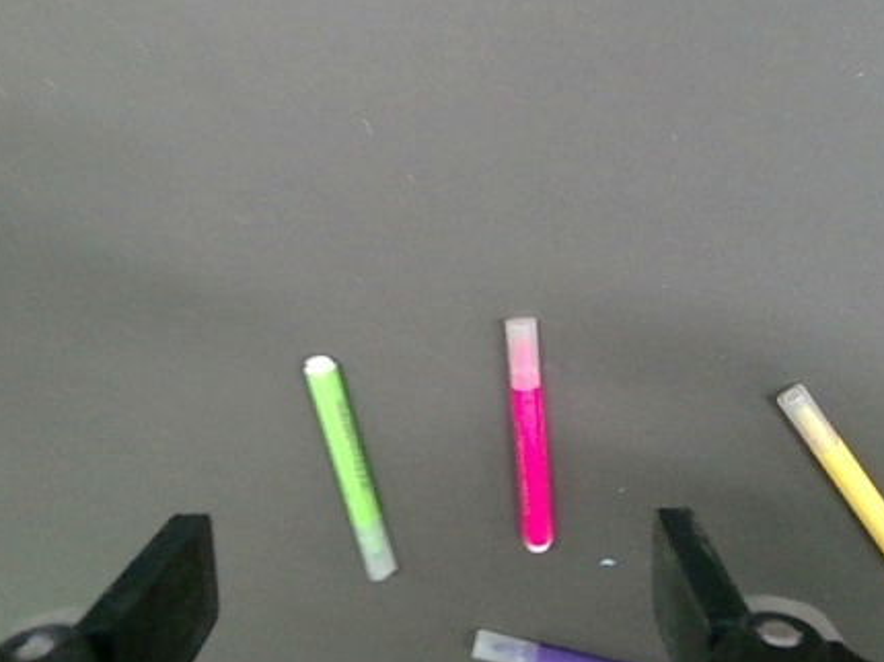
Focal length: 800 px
Input: Given the gripper's current pointing direction, how far ahead of the fingertips is the pink marker (metres)? Digits only.
Output: 0.248
Input: which way to nudge the arm for the pink marker, left or right
Output: right
